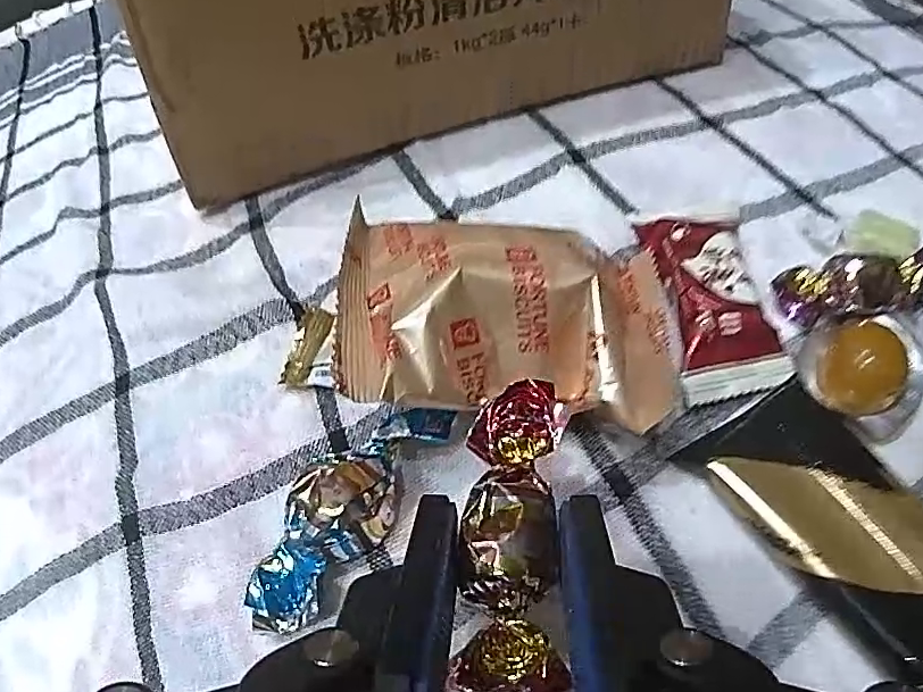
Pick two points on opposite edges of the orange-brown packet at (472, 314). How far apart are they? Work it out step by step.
True size ≈ 8.1 cm
Endpoints: (338, 299), (668, 336)
Apparent size = √((668 - 338)² + (336 - 299)²) = 332 px
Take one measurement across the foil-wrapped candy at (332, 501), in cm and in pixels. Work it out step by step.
True size ≈ 2.4 cm
Endpoints: (302, 474), (381, 544)
Apparent size = √((381 - 302)² + (544 - 474)²) = 106 px
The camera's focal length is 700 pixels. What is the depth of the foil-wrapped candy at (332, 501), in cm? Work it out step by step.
Depth = focal length · true size / apparent size = 700 · 2.4 / 106 = 15.8 cm
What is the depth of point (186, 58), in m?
0.189
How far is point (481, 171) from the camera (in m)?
0.244
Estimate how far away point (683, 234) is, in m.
0.191
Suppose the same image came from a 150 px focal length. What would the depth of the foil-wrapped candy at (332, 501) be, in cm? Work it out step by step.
Depth = focal length · true size / apparent size = 150 · 2.4 / 106 = 3.4 cm
